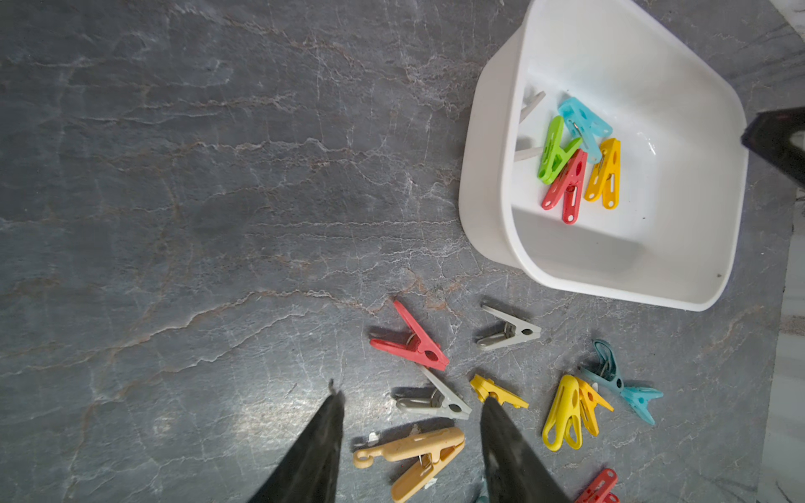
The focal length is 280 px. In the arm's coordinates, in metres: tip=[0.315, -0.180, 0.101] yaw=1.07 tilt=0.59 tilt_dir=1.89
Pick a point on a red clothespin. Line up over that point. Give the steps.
Red clothespin: at (420, 350)
Spot straight below the gripper: (349, 329)
Gap right in the image ≈ 0.043 m
Gap up in the image ≈ -0.015 m
Image right, in the arm's axes = (cos(yaw), sin(yaw)) = (cos(1.07), sin(1.07)) = (0.480, 0.877)
Image up, in the arm's axes = (-sin(yaw), cos(yaw)) = (-0.877, 0.480)
Move = gap right × image right + gap up × image up = 0.043 × (0.480, 0.877) + (-0.015) × (-0.877, 0.480) = (0.034, 0.031) m
Target = tip + move = (0.315, -0.180) + (0.034, 0.031) = (0.349, -0.149) m
Length of the move = √(0.034² + 0.031²) = 0.046 m
Already lined up (within 0.02 m)? 0.046 ≥ 0.02, so no
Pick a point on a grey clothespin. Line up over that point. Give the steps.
Grey clothespin: at (445, 405)
Spot straight below the gripper: (349, 329)
Gap right in the image ≈ 0.062 m
Gap up in the image ≈ -0.056 m
Image right, in the arm's axes = (cos(yaw), sin(yaw)) = (cos(1.07), sin(1.07)) = (0.480, 0.877)
Image up, in the arm's axes = (-sin(yaw), cos(yaw)) = (-0.877, 0.480)
Move = gap right × image right + gap up × image up = 0.062 × (0.480, 0.877) + (-0.056) × (-0.877, 0.480) = (0.079, 0.027) m
Target = tip + move = (0.315, -0.180) + (0.079, 0.027) = (0.394, -0.153) m
Length of the move = √(0.079² + 0.027²) = 0.083 m
Already lined up (within 0.02 m)? 0.083 ≥ 0.02, so no
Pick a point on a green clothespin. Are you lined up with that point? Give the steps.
Green clothespin: at (554, 156)
Spot straight below the gripper: (349, 329)
Gap right in the image ≈ 0.158 m
Gap up in the image ≈ 0.111 m
Image right, in the arm's axes = (cos(yaw), sin(yaw)) = (cos(1.07), sin(1.07)) = (0.480, 0.877)
Image up, in the arm's axes = (-sin(yaw), cos(yaw)) = (-0.877, 0.480)
Move = gap right × image right + gap up × image up = 0.158 × (0.480, 0.877) + 0.111 × (-0.877, 0.480) = (-0.022, 0.192) m
Target = tip + move = (0.315, -0.180) + (-0.022, 0.192) = (0.293, 0.012) m
Length of the move = √((-0.022)² + 0.192²) = 0.193 m
Lined up (within 0.02 m)? 0.193 ≥ 0.02, so no
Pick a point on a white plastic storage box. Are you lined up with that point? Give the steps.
White plastic storage box: at (652, 250)
Spot straight below the gripper: (349, 329)
Gap right in the image ≈ 0.284 m
Gap up in the image ≈ 0.039 m
Image right, in the arm's axes = (cos(yaw), sin(yaw)) = (cos(1.07), sin(1.07)) = (0.480, 0.877)
Image up, in the arm's axes = (-sin(yaw), cos(yaw)) = (-0.877, 0.480)
Move = gap right × image right + gap up × image up = 0.284 × (0.480, 0.877) + 0.039 × (-0.877, 0.480) = (0.102, 0.268) m
Target = tip + move = (0.315, -0.180) + (0.102, 0.268) = (0.417, 0.088) m
Length of the move = √(0.102² + 0.268²) = 0.287 m
Lined up (within 0.02 m)? 0.287 ≥ 0.02, so no
